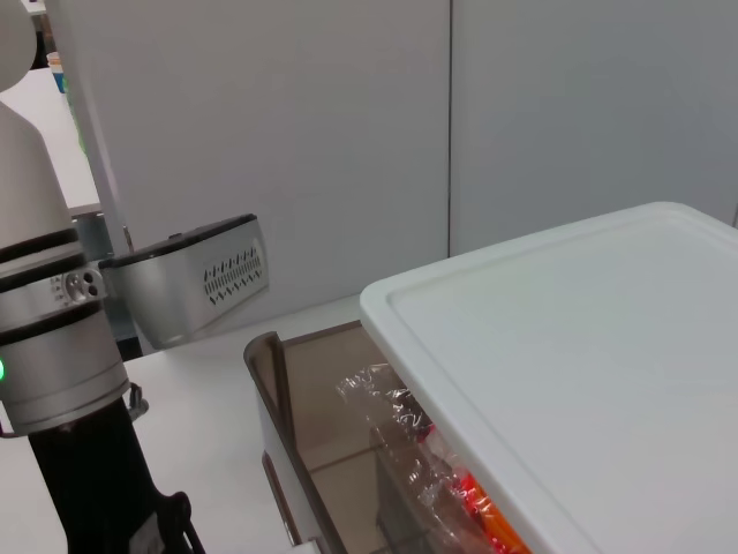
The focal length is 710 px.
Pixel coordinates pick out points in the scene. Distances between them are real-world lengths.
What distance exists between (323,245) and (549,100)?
31.1 cm

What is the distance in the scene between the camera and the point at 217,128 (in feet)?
2.41

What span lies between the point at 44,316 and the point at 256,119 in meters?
0.46

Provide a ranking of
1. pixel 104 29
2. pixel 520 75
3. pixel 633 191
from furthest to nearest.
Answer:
pixel 633 191 > pixel 520 75 > pixel 104 29

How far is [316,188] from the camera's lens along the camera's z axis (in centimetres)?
82.1

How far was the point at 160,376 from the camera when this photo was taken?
2.558 feet

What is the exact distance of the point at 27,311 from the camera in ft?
1.07

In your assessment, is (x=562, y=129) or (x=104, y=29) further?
(x=562, y=129)

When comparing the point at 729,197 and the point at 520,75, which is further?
the point at 729,197

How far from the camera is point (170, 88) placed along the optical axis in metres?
0.69

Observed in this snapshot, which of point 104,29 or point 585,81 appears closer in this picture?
point 104,29

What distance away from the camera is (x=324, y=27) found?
0.72 m

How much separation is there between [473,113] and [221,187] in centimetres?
29.0

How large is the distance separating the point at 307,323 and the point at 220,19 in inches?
14.40

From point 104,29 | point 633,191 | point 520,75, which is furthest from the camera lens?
point 633,191

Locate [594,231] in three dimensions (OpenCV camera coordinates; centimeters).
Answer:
(14.1, -2.3, 41.6)

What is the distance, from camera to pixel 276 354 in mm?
429

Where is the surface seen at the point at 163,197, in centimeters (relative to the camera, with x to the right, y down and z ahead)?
(-19.6, -7.6, 75.4)

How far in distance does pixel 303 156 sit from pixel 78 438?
0.49m

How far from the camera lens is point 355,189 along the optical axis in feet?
2.77

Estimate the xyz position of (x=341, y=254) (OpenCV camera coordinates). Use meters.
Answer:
(-0.010, -0.020, 0.888)

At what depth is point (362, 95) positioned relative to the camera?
2.552ft

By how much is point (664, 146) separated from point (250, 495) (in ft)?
2.24
